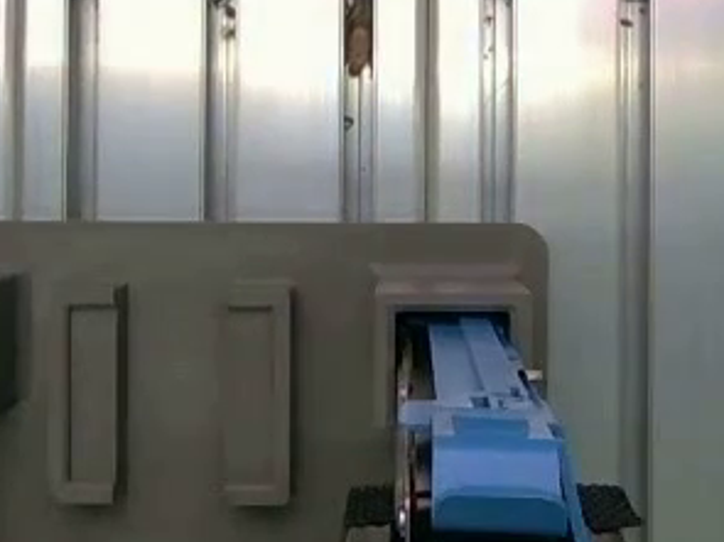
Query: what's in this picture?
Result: a blue gripper-like device sits at an opening in a grey-brown panel, over a shiny ribbed surface.
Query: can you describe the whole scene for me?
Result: a shiny silvery surface with long parallel grooves fills the background. in front of it is a flat grey-brown panel with a rounded corner and raised rectangular frames. a light blue mechanical part comes in from the bottom right and meets an opening in the panel.
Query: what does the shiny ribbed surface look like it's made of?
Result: metal, by the look of it
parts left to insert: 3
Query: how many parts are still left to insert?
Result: 3 parts
Query: Determine whether the surface at (13, 99) is positioned farther from the camera than the surface at (504, 396). Format: JSON
Result: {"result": true}
